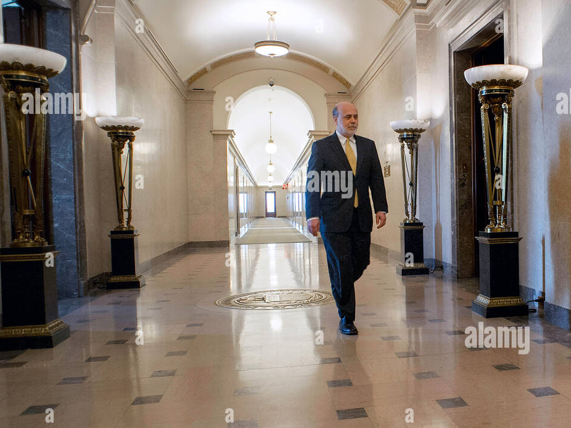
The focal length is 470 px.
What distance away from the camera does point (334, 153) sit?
13.0ft

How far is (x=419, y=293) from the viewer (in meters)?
5.65

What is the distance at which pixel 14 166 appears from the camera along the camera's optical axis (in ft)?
13.3

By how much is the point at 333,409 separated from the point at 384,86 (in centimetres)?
878

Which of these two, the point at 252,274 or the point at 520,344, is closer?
the point at 520,344

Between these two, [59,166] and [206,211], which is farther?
[206,211]

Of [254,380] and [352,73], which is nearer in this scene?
[254,380]

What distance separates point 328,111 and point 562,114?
1063cm

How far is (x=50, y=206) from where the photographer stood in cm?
639

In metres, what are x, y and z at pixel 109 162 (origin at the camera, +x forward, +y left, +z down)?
(7.29, 2.61, -0.78)

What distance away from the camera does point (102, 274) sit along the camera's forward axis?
7142 millimetres

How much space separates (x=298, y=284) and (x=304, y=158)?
15750 millimetres

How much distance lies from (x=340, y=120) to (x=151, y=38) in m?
6.88

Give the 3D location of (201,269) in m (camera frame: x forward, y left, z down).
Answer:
(8.78, 1.52, 1.01)

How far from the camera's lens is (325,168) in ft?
13.0

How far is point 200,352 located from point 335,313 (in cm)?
161

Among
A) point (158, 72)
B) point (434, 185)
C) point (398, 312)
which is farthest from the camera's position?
point (158, 72)

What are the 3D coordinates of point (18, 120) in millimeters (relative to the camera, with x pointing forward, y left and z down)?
(4021, 2157, -759)

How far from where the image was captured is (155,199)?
9733 millimetres

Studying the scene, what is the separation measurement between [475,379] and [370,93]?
983 centimetres

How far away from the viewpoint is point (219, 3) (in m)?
10.1

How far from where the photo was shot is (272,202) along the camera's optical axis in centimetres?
5434

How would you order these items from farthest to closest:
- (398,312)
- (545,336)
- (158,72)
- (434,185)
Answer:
(158,72) > (434,185) > (398,312) > (545,336)
